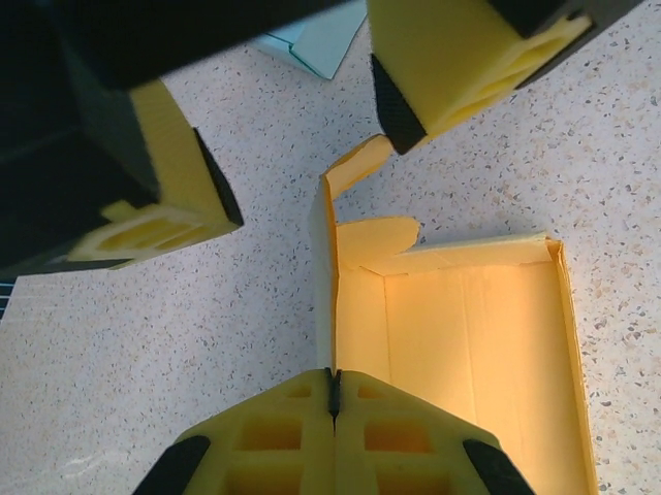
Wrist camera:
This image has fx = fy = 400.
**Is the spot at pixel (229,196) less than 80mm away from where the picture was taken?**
No.

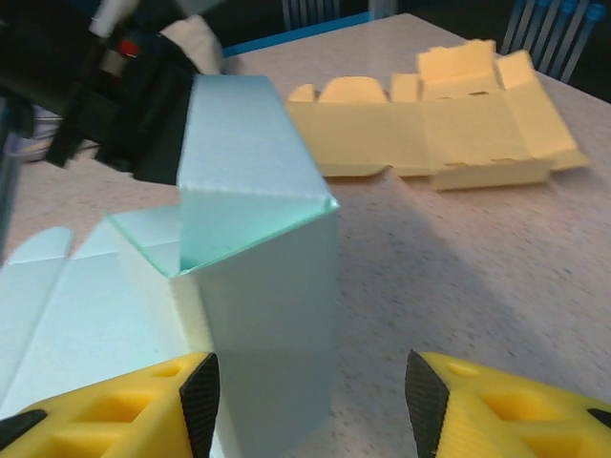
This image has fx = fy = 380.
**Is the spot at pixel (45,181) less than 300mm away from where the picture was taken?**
No.

